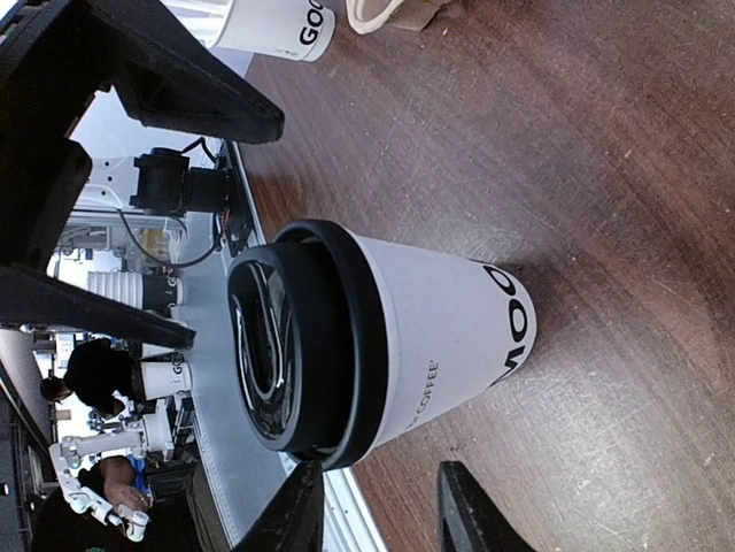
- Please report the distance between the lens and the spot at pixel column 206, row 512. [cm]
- Roughly 76.0 centimetres.
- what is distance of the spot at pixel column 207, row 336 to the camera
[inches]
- Roughly 24.6 inches.
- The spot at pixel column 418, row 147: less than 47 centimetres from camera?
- Yes.
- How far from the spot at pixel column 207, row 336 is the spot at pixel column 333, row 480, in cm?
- Roughly 40.3 centimetres.
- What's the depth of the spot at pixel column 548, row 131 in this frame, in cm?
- Roughly 17.5 centimetres.
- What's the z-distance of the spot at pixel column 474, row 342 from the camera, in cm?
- Roughly 13.8 centimetres.
